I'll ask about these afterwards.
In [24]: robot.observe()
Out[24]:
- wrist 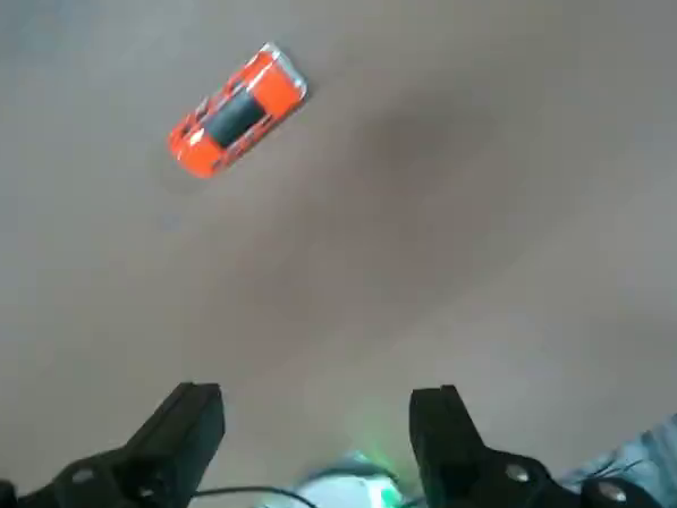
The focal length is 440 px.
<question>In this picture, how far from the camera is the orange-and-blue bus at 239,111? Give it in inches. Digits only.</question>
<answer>13.8</answer>
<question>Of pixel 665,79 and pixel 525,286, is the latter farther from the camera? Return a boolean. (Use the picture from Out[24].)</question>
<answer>true</answer>
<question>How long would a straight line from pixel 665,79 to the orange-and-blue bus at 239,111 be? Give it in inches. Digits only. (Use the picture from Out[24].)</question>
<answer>16.0</answer>
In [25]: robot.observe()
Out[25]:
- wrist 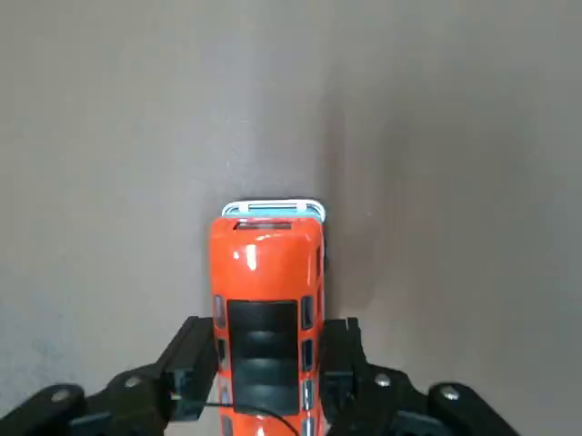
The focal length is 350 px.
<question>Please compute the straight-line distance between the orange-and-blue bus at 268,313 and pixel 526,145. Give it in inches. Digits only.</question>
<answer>5.7</answer>
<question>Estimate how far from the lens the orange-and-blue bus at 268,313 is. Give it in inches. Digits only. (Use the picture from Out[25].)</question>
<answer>5.3</answer>
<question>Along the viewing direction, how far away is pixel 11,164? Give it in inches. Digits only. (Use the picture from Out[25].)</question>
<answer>7.4</answer>
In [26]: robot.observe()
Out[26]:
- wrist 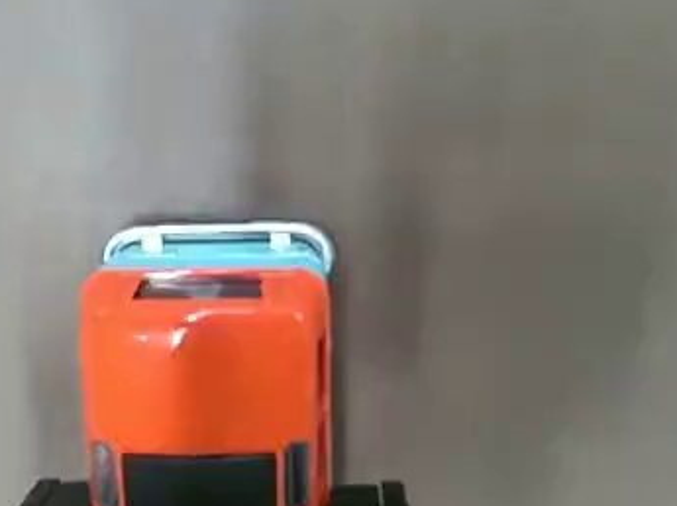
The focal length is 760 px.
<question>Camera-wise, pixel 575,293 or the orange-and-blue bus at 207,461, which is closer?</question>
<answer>orange-and-blue bus at 207,461</answer>
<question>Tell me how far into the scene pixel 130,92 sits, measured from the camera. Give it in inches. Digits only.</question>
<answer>6.6</answer>
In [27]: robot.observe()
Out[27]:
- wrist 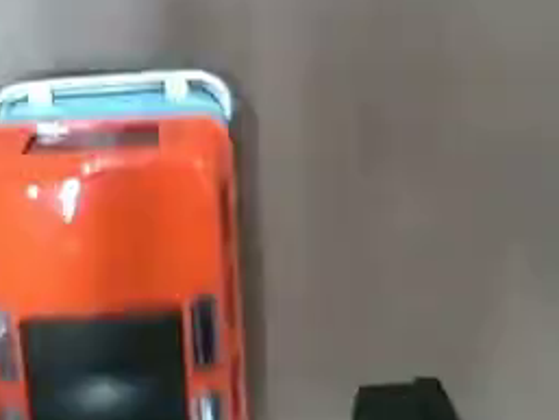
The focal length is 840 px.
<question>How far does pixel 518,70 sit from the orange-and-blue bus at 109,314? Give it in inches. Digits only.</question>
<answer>4.1</answer>
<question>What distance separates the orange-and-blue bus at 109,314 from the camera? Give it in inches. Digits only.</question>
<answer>5.6</answer>
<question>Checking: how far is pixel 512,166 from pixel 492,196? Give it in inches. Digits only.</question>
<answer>0.3</answer>
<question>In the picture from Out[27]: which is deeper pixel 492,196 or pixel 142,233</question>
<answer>pixel 492,196</answer>
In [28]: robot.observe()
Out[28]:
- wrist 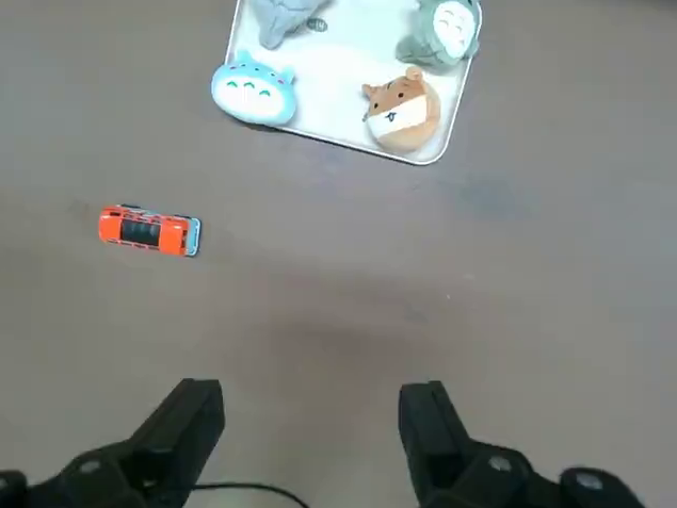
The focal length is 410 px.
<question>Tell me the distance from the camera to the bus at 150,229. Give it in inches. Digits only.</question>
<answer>20.5</answer>
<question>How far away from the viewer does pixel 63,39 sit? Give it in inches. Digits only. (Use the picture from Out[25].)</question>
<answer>6.9</answer>
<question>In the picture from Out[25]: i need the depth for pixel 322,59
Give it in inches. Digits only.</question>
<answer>6.6</answer>
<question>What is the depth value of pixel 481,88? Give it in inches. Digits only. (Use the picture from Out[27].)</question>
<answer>7.3</answer>
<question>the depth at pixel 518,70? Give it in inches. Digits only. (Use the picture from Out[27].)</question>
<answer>7.3</answer>
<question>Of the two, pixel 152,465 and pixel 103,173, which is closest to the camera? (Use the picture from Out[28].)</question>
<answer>pixel 152,465</answer>
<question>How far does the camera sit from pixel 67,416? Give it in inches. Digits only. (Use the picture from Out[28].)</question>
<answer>24.1</answer>
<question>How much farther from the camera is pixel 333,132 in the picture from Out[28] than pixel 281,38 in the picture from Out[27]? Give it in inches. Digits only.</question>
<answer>14.6</answer>
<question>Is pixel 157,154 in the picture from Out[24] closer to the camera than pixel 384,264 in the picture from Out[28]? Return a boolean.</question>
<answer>true</answer>
